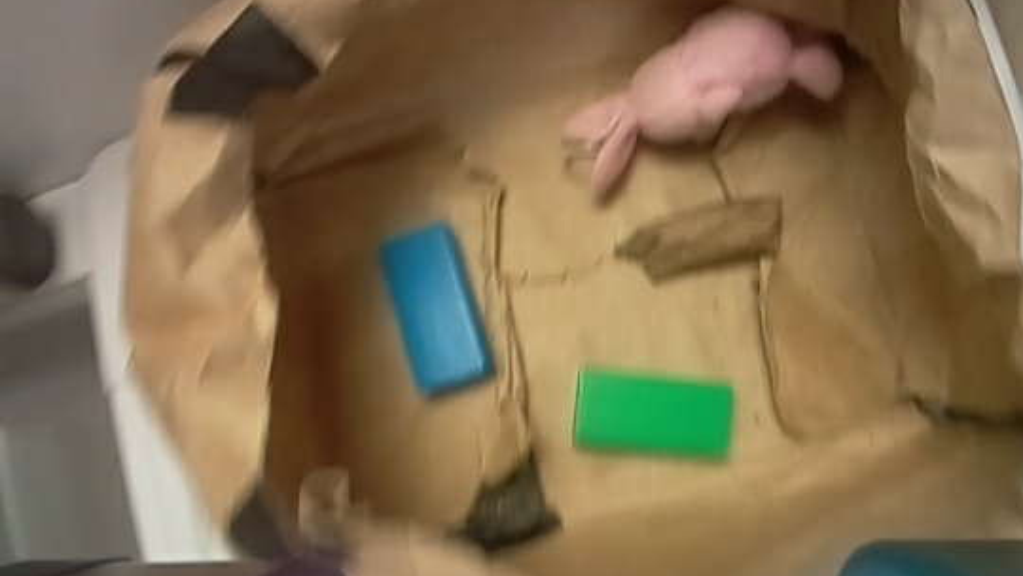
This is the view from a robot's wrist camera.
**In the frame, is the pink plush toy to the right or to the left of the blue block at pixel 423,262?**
Right

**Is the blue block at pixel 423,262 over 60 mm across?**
No

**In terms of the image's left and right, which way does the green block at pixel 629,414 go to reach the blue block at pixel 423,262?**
Left

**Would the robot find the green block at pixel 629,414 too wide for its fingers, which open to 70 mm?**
No

